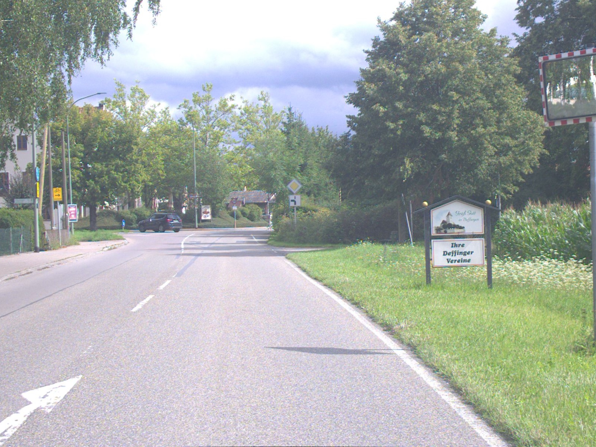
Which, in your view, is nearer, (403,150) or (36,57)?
(36,57)

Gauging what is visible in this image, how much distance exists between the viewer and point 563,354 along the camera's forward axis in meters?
12.6

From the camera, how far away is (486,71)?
47951 millimetres

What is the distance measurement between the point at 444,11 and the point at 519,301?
99.8 ft

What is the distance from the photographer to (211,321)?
16.8m

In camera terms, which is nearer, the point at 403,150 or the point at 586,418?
the point at 586,418

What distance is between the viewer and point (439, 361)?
39.2 feet

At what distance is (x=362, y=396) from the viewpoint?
9.95 meters

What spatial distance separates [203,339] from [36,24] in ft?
58.1

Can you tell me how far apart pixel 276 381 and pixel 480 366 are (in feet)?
6.25

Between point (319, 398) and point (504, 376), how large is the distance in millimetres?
1675

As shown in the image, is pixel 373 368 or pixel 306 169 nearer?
pixel 373 368

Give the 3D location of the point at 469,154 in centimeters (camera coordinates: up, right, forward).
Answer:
(258, 642, 4786)

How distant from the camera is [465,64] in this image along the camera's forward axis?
1869 inches

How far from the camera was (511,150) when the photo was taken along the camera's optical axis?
5174cm

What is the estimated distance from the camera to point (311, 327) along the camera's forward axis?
15.8 m

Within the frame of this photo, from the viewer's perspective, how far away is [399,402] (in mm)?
9759

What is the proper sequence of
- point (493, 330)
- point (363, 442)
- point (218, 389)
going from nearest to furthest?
1. point (363, 442)
2. point (218, 389)
3. point (493, 330)

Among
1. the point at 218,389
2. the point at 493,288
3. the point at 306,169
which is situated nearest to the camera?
the point at 218,389

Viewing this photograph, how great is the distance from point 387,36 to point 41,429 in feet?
142

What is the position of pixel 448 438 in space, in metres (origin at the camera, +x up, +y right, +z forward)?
(-1.40, 0.99, 8.37)

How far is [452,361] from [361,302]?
28.0 feet

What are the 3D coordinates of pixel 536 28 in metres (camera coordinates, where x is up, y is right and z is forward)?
(8.99, 11.05, 59.27)
